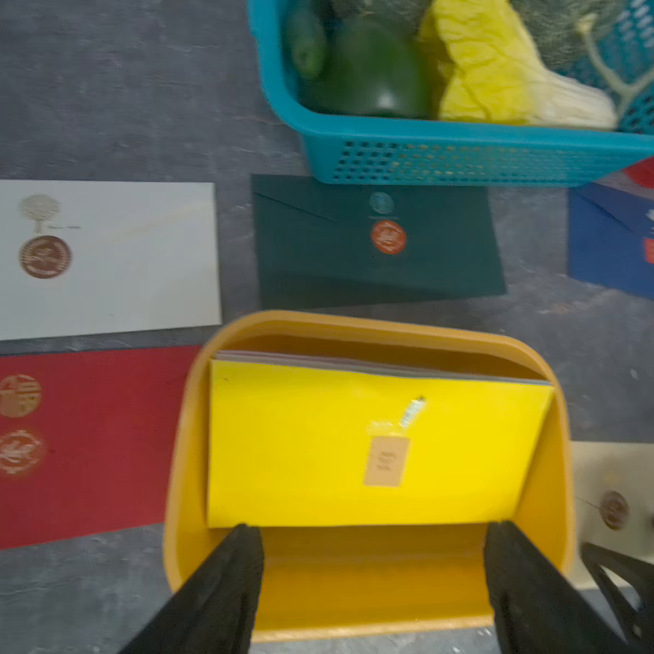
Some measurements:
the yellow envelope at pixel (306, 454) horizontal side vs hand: Left
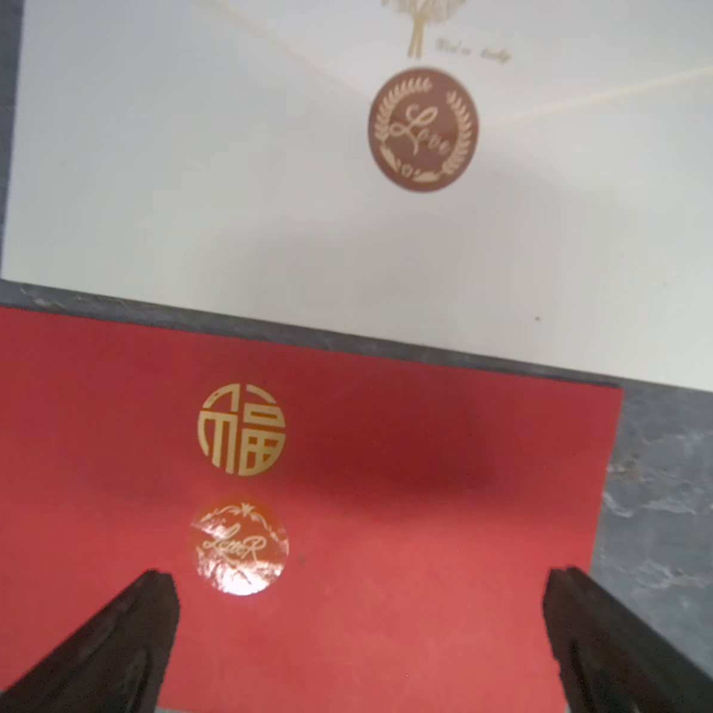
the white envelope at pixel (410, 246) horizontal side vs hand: Right
